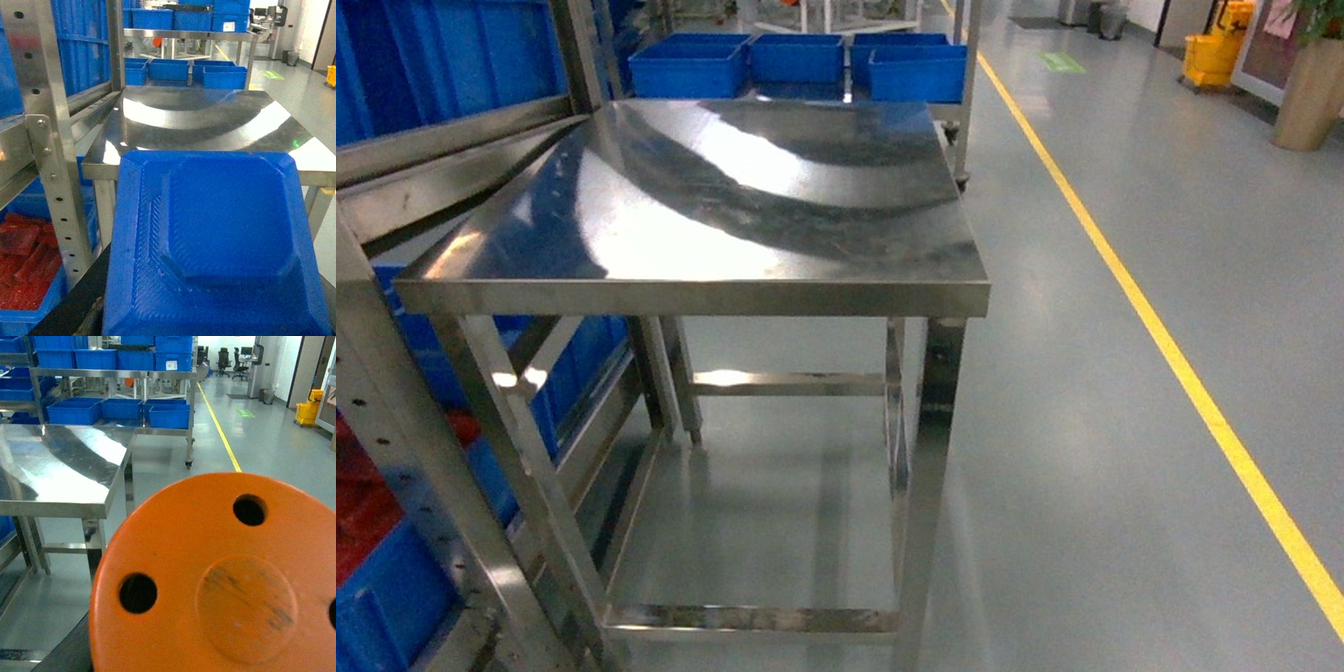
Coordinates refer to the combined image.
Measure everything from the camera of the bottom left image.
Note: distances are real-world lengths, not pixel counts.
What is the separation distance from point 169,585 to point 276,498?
0.039 metres

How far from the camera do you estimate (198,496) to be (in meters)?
0.081

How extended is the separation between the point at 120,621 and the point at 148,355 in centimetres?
283.7

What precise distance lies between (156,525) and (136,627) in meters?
0.026

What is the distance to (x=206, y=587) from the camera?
0.225ft

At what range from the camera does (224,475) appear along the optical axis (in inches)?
3.30

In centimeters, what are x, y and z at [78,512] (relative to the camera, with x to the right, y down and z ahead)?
(-18.7, 1.7, 58.6)

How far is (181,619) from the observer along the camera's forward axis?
0.066m

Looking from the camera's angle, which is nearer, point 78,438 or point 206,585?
point 206,585

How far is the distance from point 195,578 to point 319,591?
1.16 inches

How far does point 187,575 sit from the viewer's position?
7.0 centimetres

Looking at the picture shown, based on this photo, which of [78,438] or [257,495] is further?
[78,438]

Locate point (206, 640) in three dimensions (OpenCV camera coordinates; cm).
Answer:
(0.9, 3.1, 6.3)

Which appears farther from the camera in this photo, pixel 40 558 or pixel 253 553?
pixel 40 558

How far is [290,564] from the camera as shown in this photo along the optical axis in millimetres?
70

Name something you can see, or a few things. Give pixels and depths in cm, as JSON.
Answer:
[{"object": "orange cap", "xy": [241, 588], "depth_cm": 6.8}]

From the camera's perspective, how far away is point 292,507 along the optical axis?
0.256ft

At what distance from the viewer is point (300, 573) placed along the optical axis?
0.069 m
